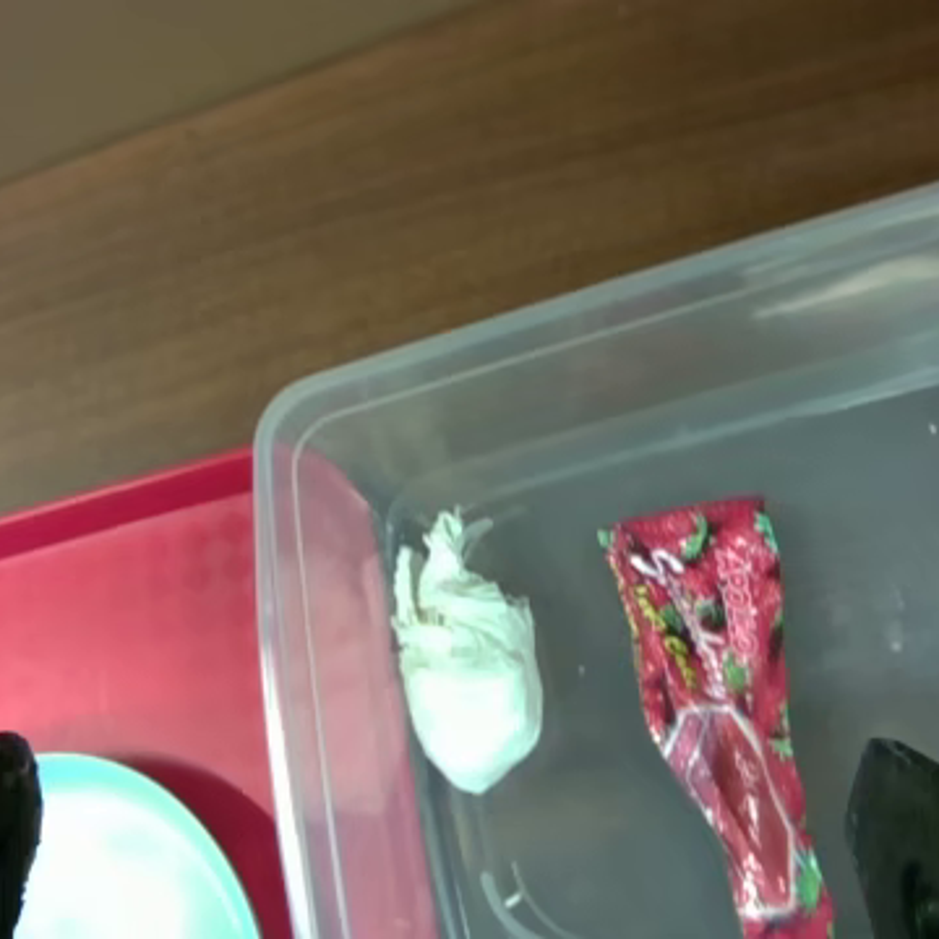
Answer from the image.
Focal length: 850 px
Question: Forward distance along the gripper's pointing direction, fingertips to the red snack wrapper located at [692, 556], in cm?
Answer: The approach depth from the fingertips to the red snack wrapper located at [692, 556] is about 17.3 centimetres.

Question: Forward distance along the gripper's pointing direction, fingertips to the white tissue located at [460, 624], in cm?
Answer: The approach depth from the fingertips to the white tissue located at [460, 624] is about 15.7 centimetres.

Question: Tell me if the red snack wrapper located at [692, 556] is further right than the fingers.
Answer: Yes

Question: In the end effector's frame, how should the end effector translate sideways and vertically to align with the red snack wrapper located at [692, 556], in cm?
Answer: The alignment correction needed for the red snack wrapper located at [692, 556] in the gripper's own frame is 8.2 centimetres right and 7.3 centimetres down.

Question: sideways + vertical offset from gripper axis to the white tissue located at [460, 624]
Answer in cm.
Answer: The in-plane displacement from the gripper axis to the white tissue located at [460, 624] amounts to 0.4 centimetres right and 8.9 centimetres down.

